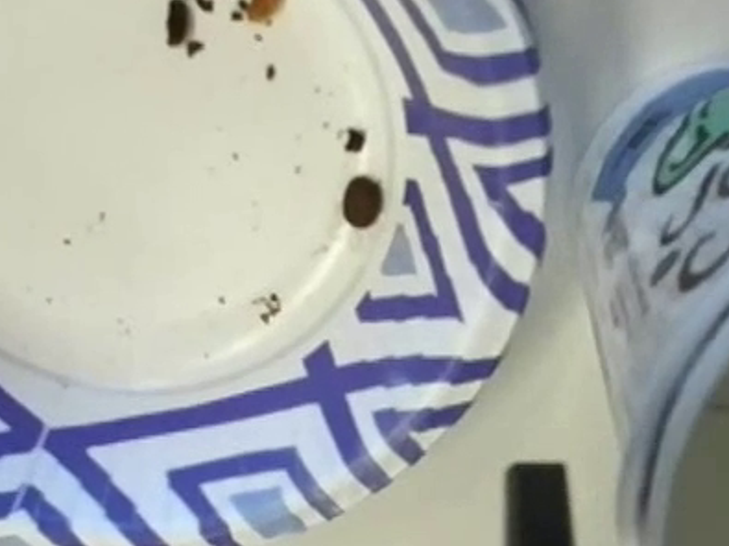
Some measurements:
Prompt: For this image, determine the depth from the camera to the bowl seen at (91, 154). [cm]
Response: 26.9 cm.

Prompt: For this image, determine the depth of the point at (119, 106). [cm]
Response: 26.6 cm.

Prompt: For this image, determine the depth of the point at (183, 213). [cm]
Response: 27.4 cm.

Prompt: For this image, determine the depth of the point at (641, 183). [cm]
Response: 22.4 cm.

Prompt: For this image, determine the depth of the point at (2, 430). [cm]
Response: 26.8 cm.

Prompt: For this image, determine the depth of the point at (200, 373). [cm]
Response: 28.4 cm.

